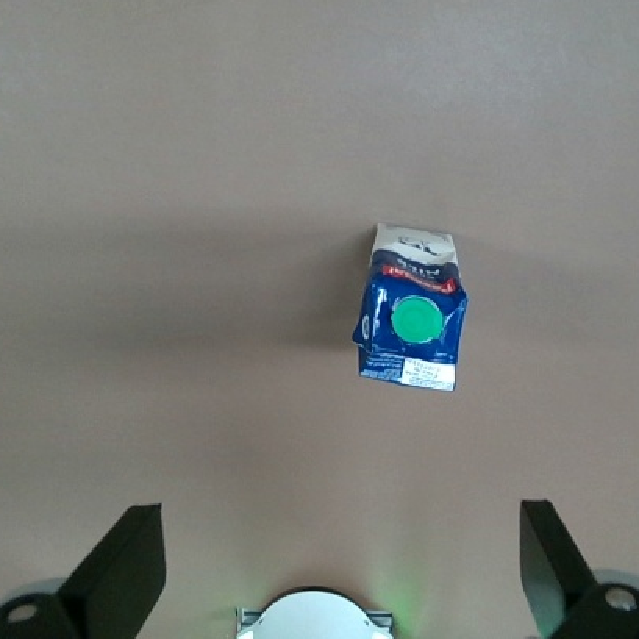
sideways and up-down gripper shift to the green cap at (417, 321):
right 38 millimetres, up 11 millimetres
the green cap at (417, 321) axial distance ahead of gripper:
252 millimetres
